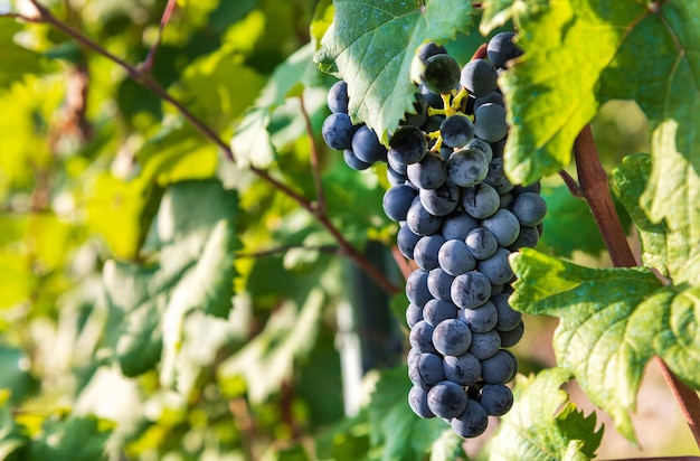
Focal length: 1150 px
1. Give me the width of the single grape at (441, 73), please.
0.015 m
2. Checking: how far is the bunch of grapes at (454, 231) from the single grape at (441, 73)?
0.064 m
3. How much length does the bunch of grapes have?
0.154 m
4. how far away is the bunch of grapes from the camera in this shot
0.458 m
